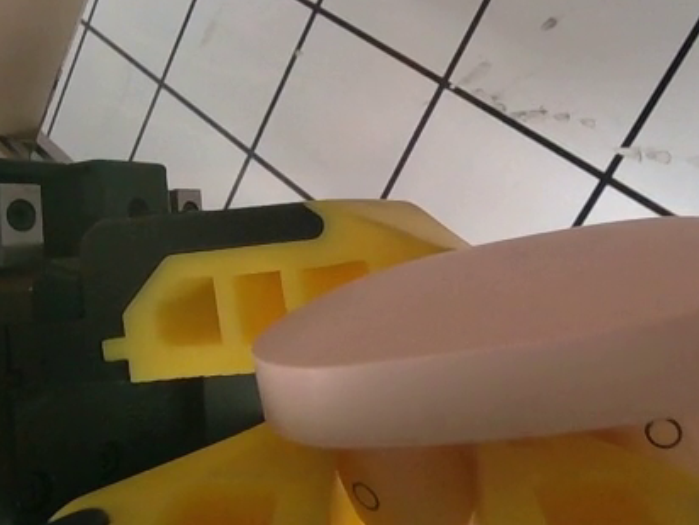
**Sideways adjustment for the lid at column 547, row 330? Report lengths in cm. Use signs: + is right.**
1.1

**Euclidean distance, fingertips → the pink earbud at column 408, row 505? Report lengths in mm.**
10

